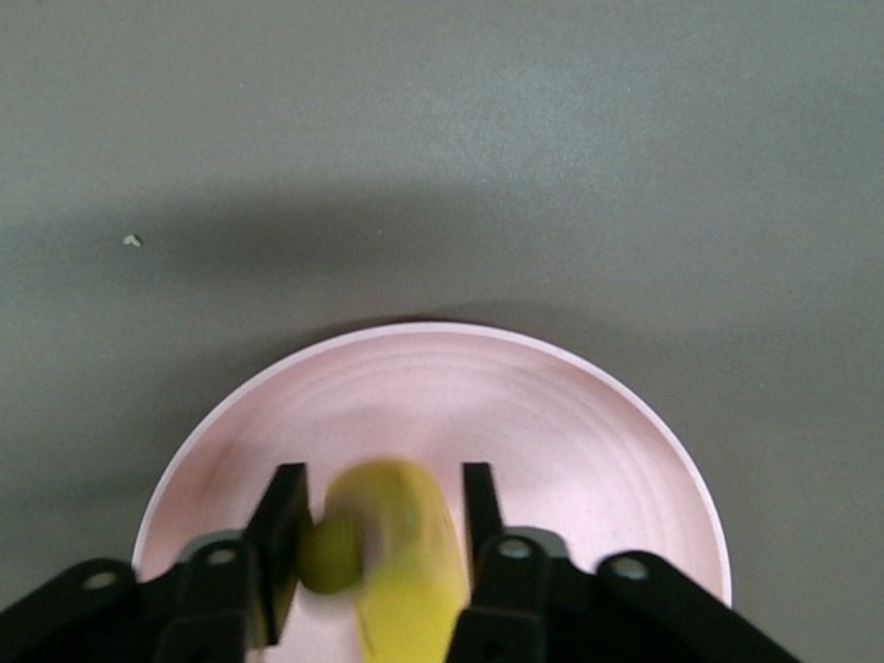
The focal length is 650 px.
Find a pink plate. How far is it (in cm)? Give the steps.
Pixel: (443, 395)
Edges: (182, 446), (694, 466)
Apparent size = sqrt((694 - 182)**2 + (466 - 446)**2) = 512 px
True size ~ 16.9 cm
Distance from the camera = focal length * true size / apparent size = 650 * 16.9 / 512 = 21.5 cm
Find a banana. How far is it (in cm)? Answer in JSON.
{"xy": [383, 537], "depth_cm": 15.7}
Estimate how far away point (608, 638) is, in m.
0.102
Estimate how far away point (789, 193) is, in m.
0.227
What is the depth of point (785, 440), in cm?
23.6
